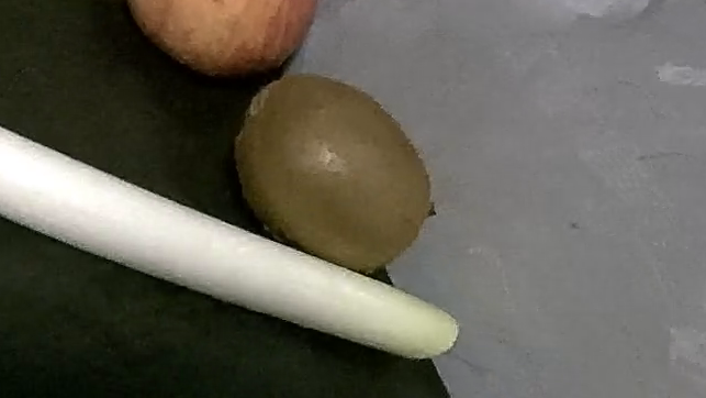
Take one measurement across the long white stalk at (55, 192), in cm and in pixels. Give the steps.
Real span ≈ 2.1 cm
Edge pixels: (38, 233), (71, 158)
Span in the image = √((71 - 38)² + (233 - 158)²) = 82 px
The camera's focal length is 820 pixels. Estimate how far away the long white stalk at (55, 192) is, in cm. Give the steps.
Distance from the camera = focal length · real span / span in the image = 820 · 2.1 / 82 = 21.0 cm
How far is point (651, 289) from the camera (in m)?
0.214
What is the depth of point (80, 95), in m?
0.246
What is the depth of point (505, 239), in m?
0.248
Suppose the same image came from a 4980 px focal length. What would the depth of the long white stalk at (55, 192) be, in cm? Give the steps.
Distance from the camera = focal length · real span / span in the image = 4980 · 2.1 / 82 = 127.5 cm
